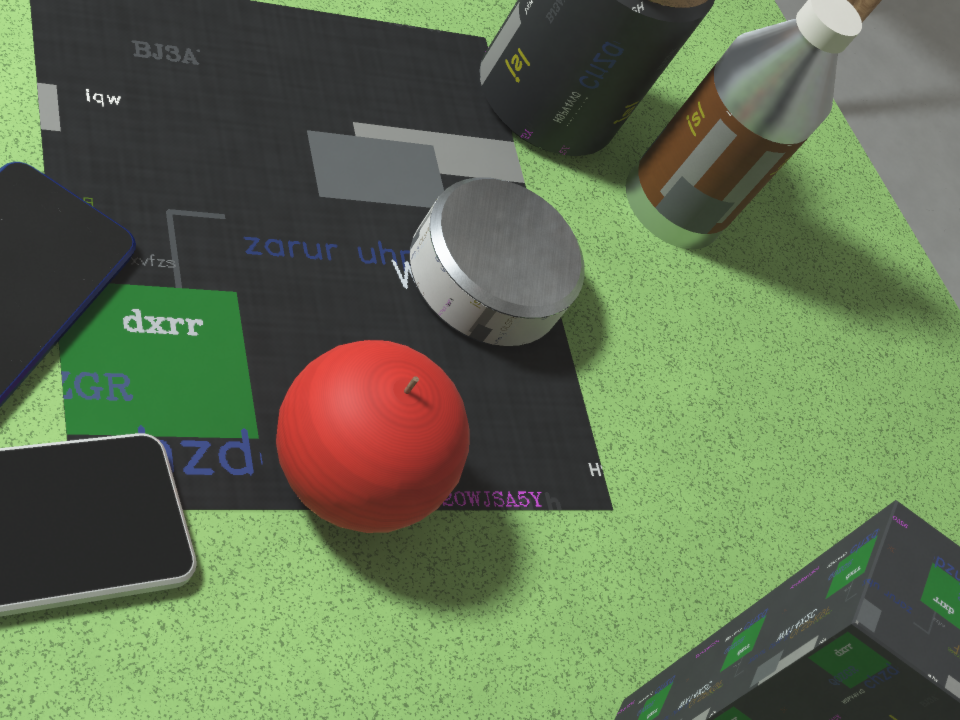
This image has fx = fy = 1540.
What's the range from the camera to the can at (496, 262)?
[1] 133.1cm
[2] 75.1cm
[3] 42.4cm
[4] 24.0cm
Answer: 2
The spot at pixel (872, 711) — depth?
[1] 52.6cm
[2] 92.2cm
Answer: 1
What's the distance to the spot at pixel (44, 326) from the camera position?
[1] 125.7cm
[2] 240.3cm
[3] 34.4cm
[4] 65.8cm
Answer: 4
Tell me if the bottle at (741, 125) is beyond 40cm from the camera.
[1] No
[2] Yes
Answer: 2
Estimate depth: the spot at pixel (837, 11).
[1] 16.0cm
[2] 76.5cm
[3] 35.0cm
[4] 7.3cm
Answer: 2
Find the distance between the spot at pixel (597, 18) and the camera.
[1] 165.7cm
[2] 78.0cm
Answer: 2
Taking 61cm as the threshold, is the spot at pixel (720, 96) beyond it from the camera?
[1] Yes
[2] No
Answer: 1
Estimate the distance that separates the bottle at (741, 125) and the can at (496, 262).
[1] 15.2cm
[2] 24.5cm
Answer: 1
